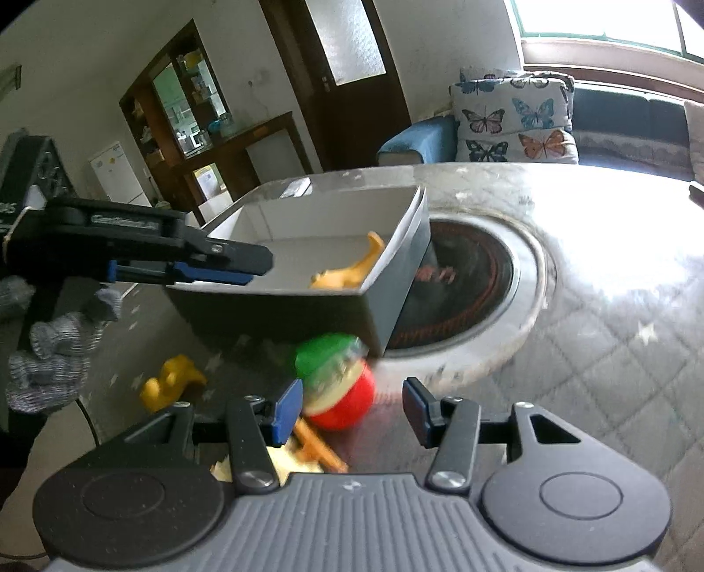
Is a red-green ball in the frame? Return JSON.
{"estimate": true}
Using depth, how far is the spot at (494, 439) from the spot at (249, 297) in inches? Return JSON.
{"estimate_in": 9.7}
